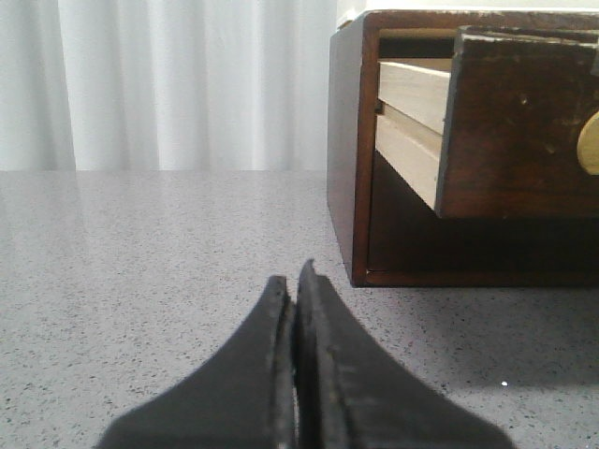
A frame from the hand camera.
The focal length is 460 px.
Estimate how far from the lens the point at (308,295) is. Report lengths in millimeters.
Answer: 113mm.
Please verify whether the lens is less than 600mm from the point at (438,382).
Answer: Yes.
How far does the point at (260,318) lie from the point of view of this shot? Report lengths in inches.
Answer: 3.8in.
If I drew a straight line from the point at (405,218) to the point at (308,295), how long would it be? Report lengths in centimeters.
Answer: 25.4cm.
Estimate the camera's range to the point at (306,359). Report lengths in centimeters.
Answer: 10.0cm.
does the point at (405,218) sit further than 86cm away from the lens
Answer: No.
